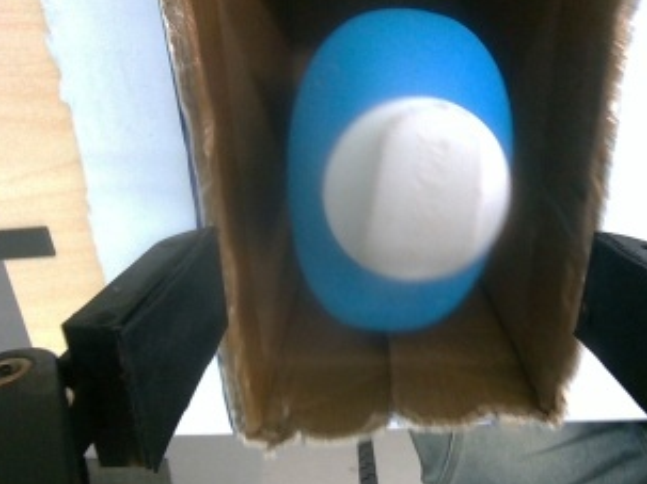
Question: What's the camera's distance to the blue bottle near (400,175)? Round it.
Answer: Depth: 10 cm.

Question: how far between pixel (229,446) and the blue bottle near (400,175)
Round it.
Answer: Around 128 cm, point to point.

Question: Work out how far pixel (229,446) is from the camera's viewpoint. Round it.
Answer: About 122 cm from the camera.

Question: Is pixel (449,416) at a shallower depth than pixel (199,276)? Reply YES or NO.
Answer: NO

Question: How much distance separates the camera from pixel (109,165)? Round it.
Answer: It's 29 cm away.

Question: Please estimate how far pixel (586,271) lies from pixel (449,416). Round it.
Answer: About 6 cm.

